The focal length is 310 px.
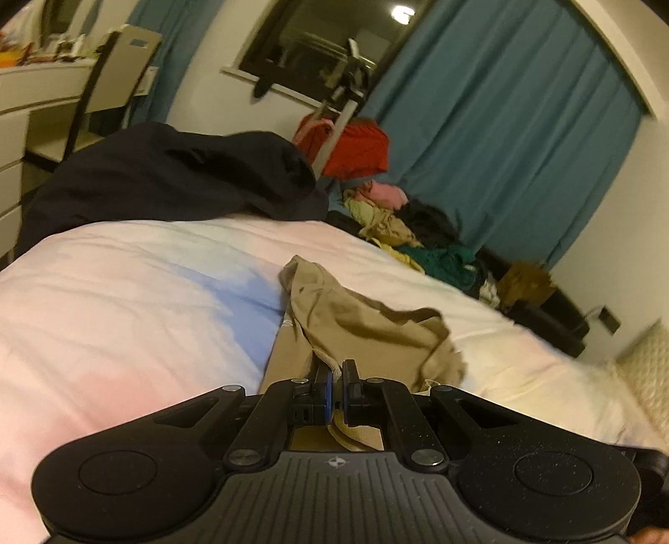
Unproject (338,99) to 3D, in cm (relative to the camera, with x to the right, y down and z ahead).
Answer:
(0.6, -64.6, 90.7)

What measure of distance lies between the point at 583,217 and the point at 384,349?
2.139 metres

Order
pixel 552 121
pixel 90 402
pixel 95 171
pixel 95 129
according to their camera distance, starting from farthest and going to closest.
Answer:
pixel 552 121 > pixel 95 129 > pixel 95 171 > pixel 90 402

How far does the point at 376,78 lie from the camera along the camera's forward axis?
1.261 meters

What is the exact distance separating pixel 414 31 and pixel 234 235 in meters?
1.433

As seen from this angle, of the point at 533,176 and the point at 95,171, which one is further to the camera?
the point at 533,176

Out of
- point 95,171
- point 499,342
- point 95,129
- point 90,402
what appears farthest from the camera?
point 95,129

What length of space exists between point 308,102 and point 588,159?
1.777 metres

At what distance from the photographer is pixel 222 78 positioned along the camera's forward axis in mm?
1253

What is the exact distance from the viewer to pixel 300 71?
1.354m

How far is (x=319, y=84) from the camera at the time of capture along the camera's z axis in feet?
4.458

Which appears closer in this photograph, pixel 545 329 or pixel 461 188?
pixel 545 329

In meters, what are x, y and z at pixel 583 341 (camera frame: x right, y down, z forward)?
(1.491, 0.303, 1.415)

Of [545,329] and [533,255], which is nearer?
[545,329]

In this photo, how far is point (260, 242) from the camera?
0.444 metres

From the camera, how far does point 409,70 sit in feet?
3.853

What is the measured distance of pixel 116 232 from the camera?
0.973 feet

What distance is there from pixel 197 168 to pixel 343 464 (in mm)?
437

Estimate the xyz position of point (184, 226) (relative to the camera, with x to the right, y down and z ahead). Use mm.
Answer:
(-203, -86, 374)

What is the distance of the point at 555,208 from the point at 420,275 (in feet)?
5.250

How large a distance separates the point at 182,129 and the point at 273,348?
1620 millimetres

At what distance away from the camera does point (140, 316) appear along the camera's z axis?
0.243 meters

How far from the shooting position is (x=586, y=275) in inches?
60.27
